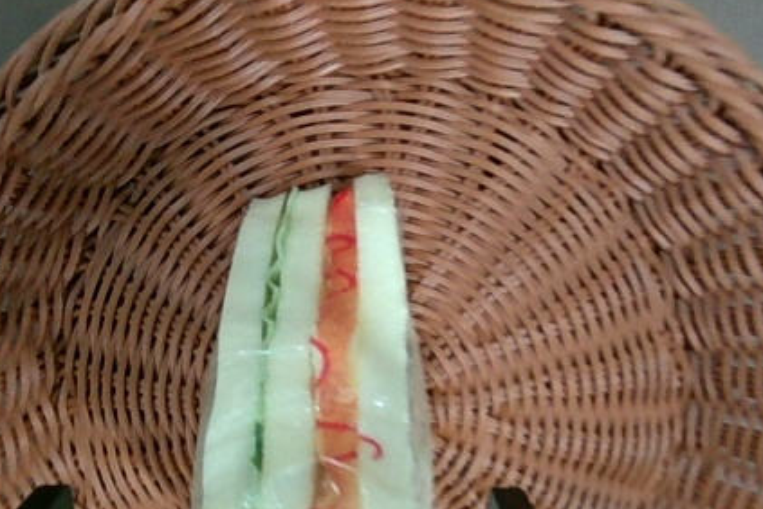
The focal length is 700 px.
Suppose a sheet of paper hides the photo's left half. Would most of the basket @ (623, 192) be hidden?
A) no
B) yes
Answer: A
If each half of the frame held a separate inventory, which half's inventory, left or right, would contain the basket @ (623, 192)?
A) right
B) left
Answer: A
